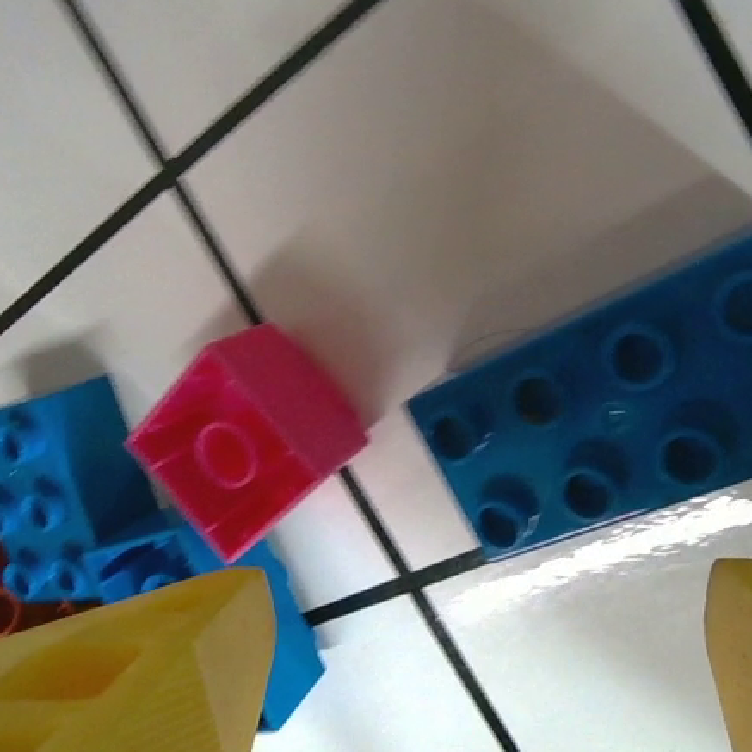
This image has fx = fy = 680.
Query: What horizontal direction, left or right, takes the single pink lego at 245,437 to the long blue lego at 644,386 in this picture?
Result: right
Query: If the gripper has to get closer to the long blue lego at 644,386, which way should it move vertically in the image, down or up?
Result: up
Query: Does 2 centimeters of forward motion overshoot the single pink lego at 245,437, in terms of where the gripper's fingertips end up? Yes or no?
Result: No
